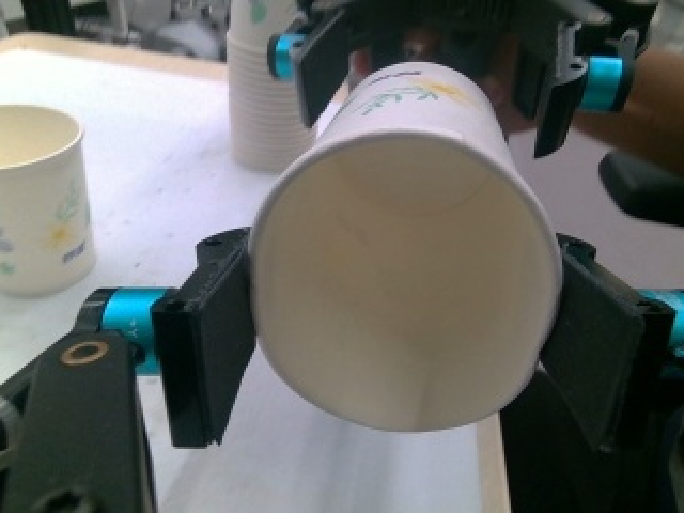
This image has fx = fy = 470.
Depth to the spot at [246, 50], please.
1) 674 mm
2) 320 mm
2
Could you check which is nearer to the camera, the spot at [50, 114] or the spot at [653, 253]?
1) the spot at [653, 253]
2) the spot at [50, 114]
2
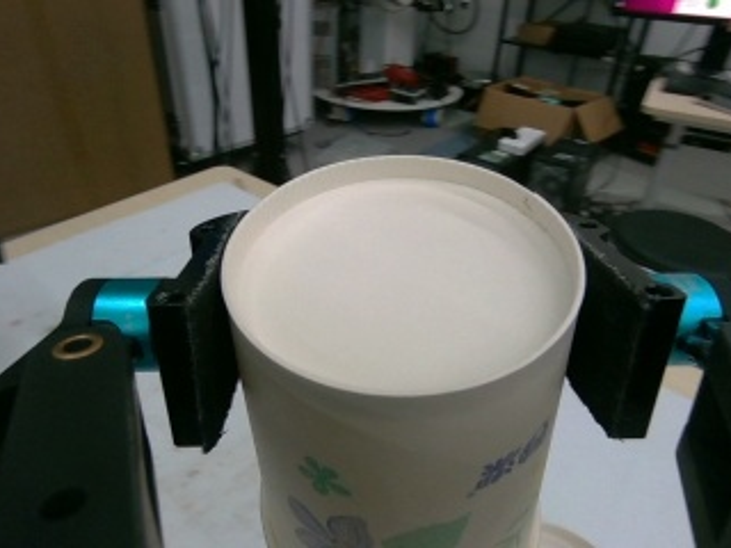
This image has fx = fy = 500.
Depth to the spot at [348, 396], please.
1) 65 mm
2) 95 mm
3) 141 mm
1
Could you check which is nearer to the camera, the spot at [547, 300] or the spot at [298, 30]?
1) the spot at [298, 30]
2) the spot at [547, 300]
2
